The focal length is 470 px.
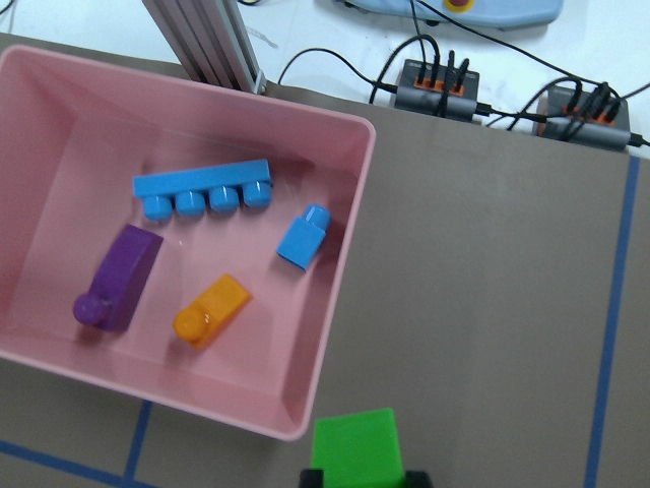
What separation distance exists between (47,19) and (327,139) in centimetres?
50.4

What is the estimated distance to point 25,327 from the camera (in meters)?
0.45

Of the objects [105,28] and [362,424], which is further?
[105,28]

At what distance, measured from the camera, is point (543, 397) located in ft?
1.36

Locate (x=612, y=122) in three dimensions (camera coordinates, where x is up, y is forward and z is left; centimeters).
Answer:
(13.8, 53.7, -32.9)

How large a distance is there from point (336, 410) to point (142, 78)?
1.086ft

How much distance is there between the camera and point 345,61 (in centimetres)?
60.3

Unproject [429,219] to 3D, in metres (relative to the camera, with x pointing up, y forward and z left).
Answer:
(0.023, 0.451, -0.099)

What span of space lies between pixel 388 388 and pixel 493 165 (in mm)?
236

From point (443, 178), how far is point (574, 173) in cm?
12.5

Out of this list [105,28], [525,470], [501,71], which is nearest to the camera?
[525,470]

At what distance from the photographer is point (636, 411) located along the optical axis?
16.14 inches

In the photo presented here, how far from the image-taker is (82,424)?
43.2 cm

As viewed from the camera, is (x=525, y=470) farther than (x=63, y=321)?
No

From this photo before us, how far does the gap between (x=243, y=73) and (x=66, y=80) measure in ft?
0.54

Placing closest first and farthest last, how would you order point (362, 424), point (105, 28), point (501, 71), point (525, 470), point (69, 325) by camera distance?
point (362, 424) → point (525, 470) → point (69, 325) → point (501, 71) → point (105, 28)

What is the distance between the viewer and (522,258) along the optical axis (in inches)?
17.32

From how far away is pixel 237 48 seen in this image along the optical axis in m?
0.39

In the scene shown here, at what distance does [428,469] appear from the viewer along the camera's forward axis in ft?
1.34

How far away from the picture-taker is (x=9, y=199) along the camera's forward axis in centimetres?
43.1

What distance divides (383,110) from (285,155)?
10.9cm

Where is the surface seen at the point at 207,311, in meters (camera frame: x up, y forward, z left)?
(-0.060, 0.409, 0.103)
